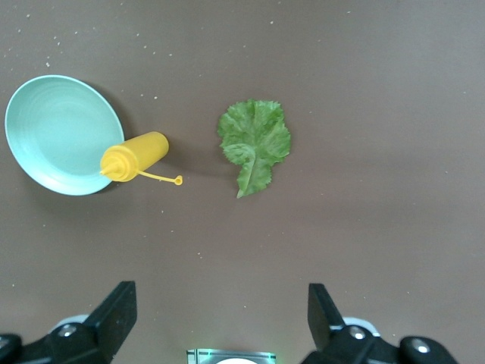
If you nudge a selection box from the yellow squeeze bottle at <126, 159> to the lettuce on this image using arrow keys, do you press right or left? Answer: right
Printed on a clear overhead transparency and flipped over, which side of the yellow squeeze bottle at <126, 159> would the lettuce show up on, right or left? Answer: left
